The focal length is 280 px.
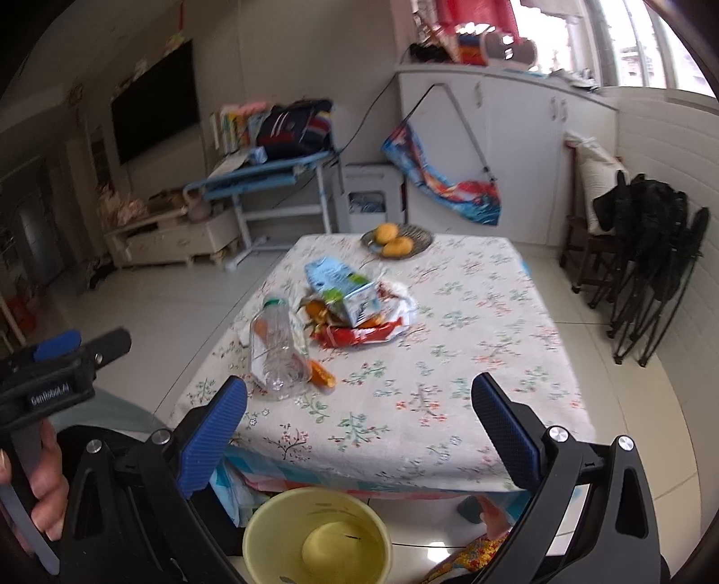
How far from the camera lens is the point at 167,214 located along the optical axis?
59.24 inches

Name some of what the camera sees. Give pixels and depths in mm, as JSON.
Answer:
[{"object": "table", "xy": [472, 360], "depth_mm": 309}]

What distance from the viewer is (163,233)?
1579mm

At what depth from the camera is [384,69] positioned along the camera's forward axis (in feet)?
3.601

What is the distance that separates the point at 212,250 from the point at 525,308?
67.75 inches

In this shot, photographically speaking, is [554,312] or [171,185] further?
[171,185]

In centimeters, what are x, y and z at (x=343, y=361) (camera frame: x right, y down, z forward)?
(-2.1, 7.4, 33.4)

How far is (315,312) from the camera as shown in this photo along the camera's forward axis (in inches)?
15.32

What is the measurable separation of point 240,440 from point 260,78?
1860 mm

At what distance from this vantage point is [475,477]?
0.219 meters

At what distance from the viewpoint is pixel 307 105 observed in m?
1.048

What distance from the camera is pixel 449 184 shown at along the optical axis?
3.919ft

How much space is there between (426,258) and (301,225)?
1.393 metres

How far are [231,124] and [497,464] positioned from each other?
72.48 inches

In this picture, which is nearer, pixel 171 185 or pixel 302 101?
pixel 302 101

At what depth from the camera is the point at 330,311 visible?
0.346 m

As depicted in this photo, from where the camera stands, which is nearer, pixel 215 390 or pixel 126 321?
pixel 215 390

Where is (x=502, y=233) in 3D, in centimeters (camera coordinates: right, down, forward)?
(76.3, -36.6, 130.7)
